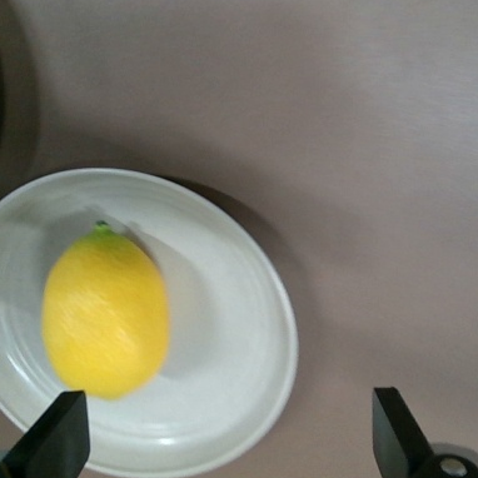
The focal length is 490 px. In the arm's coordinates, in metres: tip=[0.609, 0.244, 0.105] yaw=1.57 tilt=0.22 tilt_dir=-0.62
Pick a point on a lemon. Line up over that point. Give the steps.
Lemon: pixel (105, 312)
Spot straight below the gripper: (263, 282)
Error right in the image ≈ -0.070 m
Error up in the image ≈ -0.001 m
Image right, in the arm's axes = (cos(yaw), sin(yaw)) = (cos(1.57), sin(1.57)) = (0.001, 1.000)
Image up, in the arm's axes = (-sin(yaw), cos(yaw)) = (-1.000, 0.001)
Move = error right * image right + error up * image up = -0.070 * (0.001, 1.000) + (-0.001) * (-1.000, 0.001) = (0.001, -0.070) m
Target = tip + move = (0.609, 0.244) + (0.001, -0.070) = (0.610, 0.174) m
Distance to move = sqrt(0.001^2 + (-0.070)^2) = 0.070 m
Lined up already (within 0.02 m)? 0.070 >= 0.02, so no
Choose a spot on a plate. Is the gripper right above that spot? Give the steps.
Plate: pixel (235, 328)
Spot straight below the gripper: (263, 282)
Error right in the image ≈ -0.017 m
Error up in the image ≈ -0.032 m
Image right, in the arm's axes = (cos(yaw), sin(yaw)) = (cos(1.57), sin(1.57)) = (0.001, 1.000)
Image up, in the arm's axes = (-sin(yaw), cos(yaw)) = (-1.000, 0.001)
Move = error right * image right + error up * image up = -0.017 * (0.001, 1.000) + (-0.032) * (-1.000, 0.001) = (0.032, -0.017) m
Target = tip + move = (0.609, 0.244) + (0.032, -0.017) = (0.641, 0.227) m
Distance to move = sqrt(0.032^2 + (-0.017)^2) = 0.036 m
Lined up (within 0.02 m)? 0.036 >= 0.02, so no
